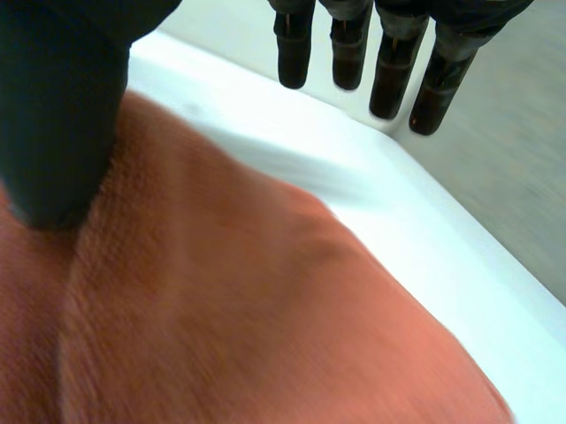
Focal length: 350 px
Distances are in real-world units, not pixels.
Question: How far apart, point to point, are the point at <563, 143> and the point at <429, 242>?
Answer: 37.5 centimeters.

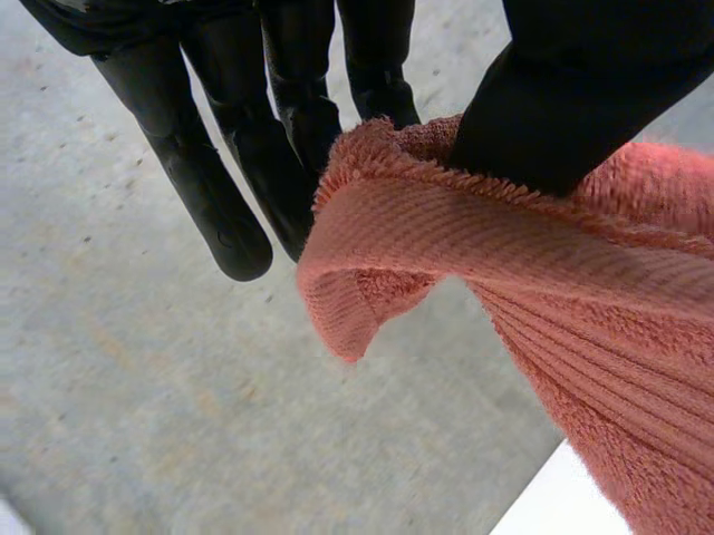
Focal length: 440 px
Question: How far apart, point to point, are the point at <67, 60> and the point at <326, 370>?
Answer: 65.8 centimeters.

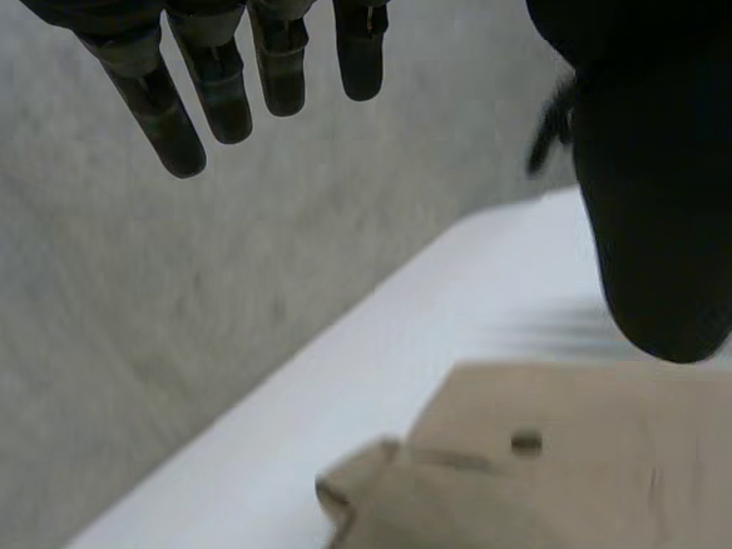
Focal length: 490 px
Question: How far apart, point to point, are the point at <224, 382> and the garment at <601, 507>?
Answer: 51.3 centimeters.

